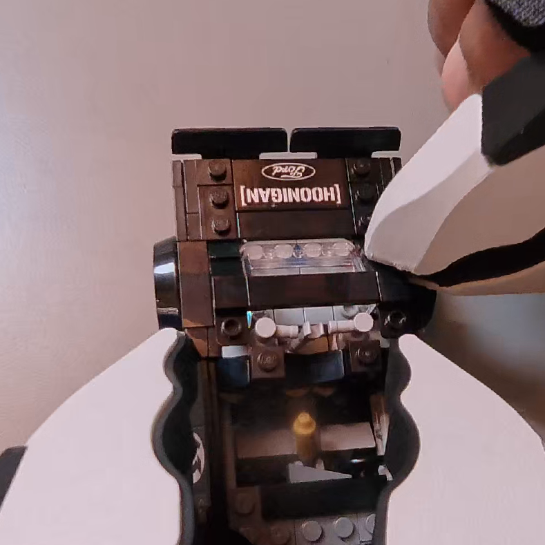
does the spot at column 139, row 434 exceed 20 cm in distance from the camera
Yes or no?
no
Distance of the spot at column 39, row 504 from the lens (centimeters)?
about 7.5 cm
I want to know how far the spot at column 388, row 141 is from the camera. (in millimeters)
about 166 mm
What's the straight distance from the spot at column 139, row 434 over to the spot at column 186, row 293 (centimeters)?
about 5.7 cm
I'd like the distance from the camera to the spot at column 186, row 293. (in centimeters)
about 14.4 cm
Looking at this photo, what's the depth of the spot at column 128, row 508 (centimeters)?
about 7.5 cm
